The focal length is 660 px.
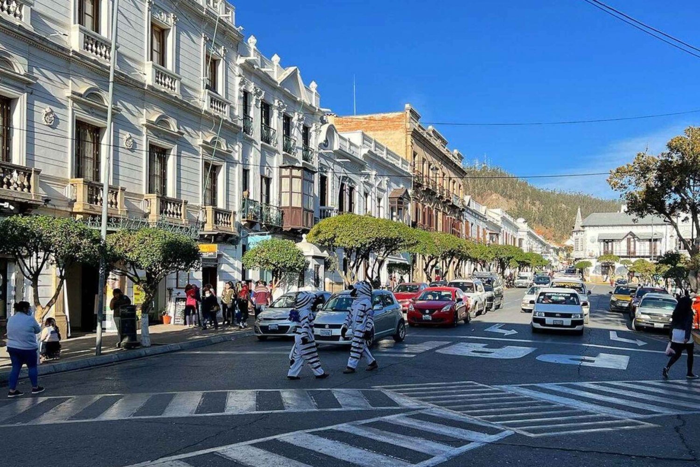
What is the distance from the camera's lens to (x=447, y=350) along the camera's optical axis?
16.6m

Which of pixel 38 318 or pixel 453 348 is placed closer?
pixel 38 318

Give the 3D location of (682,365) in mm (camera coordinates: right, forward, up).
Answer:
(7541, 14969, -2995)

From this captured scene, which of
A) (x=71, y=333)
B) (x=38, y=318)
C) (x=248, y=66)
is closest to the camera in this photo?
(x=38, y=318)

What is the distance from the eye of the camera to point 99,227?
1973 centimetres

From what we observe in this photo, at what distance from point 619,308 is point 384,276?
62.8 ft

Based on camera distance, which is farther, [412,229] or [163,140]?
[412,229]

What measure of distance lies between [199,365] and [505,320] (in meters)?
16.2

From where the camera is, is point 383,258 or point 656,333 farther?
point 383,258

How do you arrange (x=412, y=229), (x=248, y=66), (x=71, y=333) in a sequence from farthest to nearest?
1. (x=412, y=229)
2. (x=248, y=66)
3. (x=71, y=333)

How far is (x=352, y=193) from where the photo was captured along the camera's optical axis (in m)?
44.2

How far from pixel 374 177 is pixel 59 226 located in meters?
35.1

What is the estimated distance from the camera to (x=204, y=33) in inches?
1086

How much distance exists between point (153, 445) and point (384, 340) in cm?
1241

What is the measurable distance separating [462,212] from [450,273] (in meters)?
8.41

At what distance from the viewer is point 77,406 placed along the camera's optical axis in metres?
9.70

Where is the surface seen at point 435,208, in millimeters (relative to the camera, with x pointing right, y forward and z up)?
(8500, 65875, 2515)

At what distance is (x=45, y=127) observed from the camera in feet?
63.5

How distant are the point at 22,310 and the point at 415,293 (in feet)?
68.8

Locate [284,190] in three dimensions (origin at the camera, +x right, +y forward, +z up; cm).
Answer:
(-337, 3391, 223)

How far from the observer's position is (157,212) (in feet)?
77.5

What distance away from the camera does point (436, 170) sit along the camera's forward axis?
2589 inches

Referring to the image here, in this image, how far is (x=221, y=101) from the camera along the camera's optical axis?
94.2 feet
